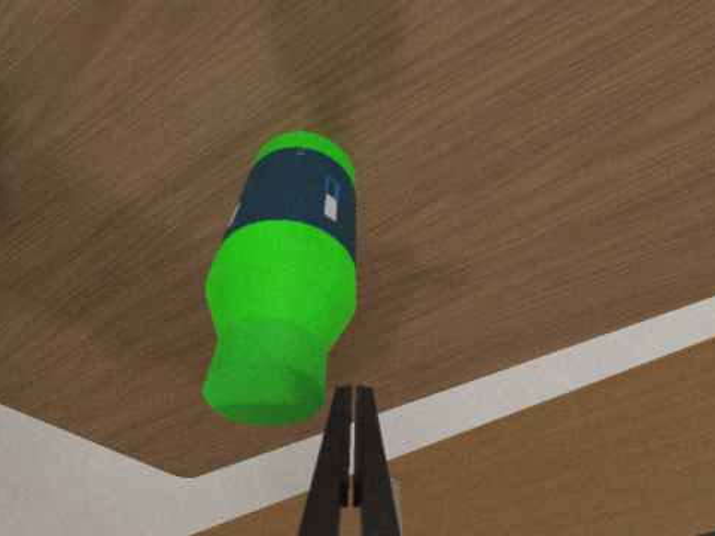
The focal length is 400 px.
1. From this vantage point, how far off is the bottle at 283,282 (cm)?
roughly 10.9 cm
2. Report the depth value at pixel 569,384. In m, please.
roughly 0.304 m
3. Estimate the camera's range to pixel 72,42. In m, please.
roughly 0.151 m
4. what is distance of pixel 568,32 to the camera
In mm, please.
roughly 146 mm
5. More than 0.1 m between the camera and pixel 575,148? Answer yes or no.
yes
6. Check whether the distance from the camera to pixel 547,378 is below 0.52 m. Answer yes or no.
yes
